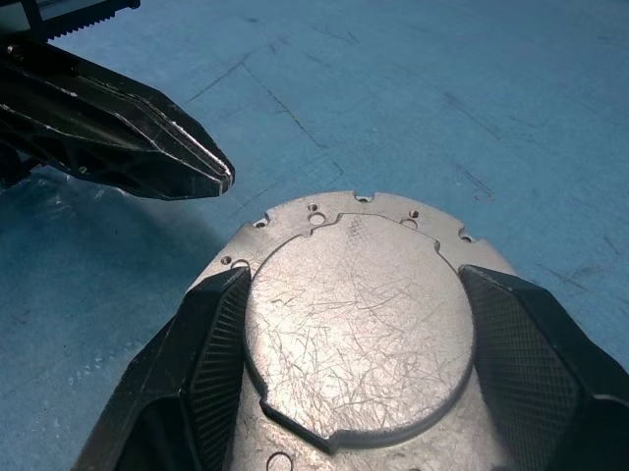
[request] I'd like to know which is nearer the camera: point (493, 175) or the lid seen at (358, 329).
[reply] The lid seen at (358, 329).
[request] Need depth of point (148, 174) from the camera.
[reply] 10.9 cm.
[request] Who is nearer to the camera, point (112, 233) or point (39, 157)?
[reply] Point (39, 157).
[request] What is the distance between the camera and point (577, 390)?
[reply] 6.0 cm.
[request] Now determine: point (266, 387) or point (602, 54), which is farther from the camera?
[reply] Point (602, 54).
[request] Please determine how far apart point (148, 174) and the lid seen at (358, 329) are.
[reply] 7.2 cm.
